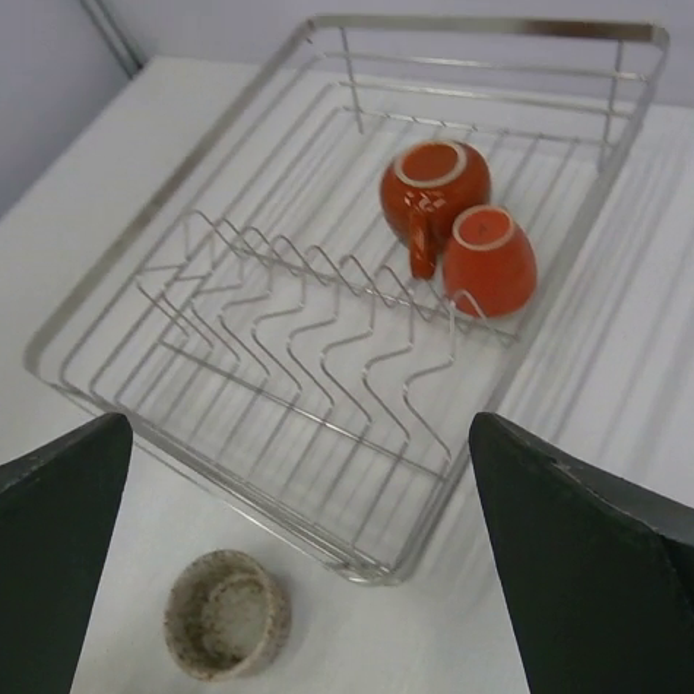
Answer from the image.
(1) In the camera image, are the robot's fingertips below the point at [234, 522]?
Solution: Nope.
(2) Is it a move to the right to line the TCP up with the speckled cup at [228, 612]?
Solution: nope
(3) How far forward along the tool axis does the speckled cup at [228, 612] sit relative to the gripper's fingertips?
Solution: Still 0.026 m.
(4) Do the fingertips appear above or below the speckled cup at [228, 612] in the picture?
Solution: The fingertips appear above the speckled cup at [228, 612] in the picture.
